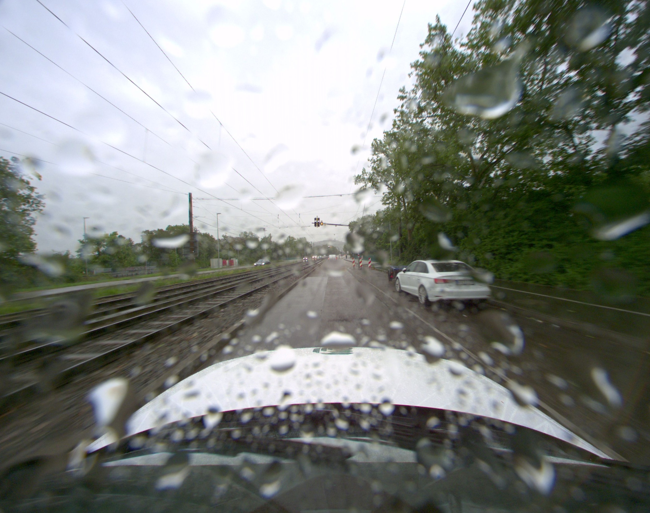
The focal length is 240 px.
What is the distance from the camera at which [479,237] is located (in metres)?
14.1

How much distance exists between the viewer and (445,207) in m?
21.7

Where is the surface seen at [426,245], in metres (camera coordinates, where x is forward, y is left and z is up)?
(22.06, -8.79, 0.83)

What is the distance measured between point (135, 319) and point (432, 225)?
19081 mm

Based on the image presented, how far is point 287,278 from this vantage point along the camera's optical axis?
1711 centimetres

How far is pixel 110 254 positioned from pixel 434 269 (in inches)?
1956

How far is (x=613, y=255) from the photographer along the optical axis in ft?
29.1

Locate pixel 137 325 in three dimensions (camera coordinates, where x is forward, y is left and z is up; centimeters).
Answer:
(588, 465, -168)

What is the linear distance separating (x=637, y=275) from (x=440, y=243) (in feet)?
39.9

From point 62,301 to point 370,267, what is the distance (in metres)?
25.2

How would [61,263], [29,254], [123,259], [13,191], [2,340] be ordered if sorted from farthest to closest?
[123,259]
[61,263]
[29,254]
[13,191]
[2,340]

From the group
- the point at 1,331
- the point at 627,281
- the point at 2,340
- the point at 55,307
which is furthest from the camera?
the point at 55,307

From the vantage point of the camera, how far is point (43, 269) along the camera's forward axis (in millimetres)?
27455

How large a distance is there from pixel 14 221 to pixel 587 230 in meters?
43.6

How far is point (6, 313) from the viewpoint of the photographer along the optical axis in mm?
7101

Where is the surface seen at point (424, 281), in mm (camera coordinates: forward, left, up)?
(7345, -2868, -776)

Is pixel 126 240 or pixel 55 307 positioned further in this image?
pixel 126 240

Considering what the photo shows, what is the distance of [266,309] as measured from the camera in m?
6.92

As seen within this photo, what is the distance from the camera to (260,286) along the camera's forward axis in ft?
42.9

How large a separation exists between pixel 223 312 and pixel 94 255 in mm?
50283

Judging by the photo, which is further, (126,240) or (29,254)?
(126,240)

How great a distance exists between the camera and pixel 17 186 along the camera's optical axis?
2252cm

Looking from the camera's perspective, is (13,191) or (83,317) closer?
(83,317)
